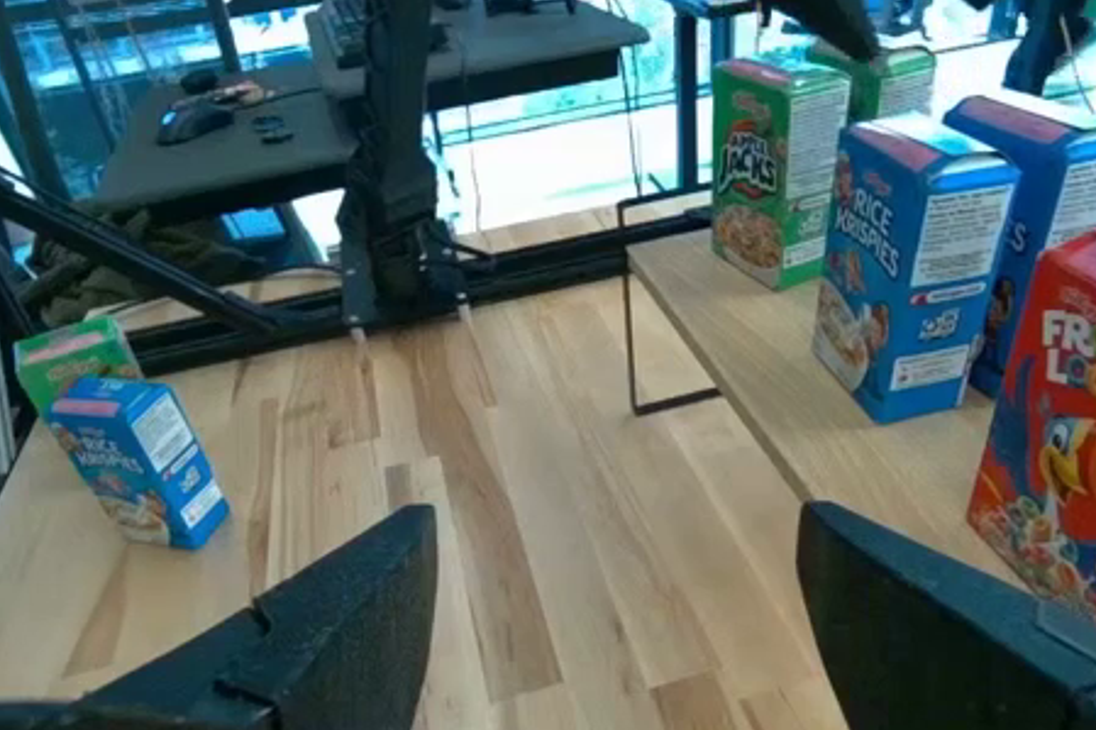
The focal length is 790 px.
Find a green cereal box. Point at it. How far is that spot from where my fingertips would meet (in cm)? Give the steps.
Where the fingertips would meet: pixel (630, 535), depth: about 10.9 cm
Green cereal box: pixel (777, 93), depth: about 42.5 cm
Forward = object depth - fingertip depth = 42.5 - 10.9 = 31.6 cm
Right of the fingertips: about 11.0 cm
Down from the fingertips: about -18.3 cm
Distance = sqrt(forward^2 + right^2 + down^2) = sqrt(31.6^2 + 11.0^2 + (-18.3)^2) = 38.1 cm
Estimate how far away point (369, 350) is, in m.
0.772
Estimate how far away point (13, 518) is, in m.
0.623
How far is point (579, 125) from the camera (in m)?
3.528
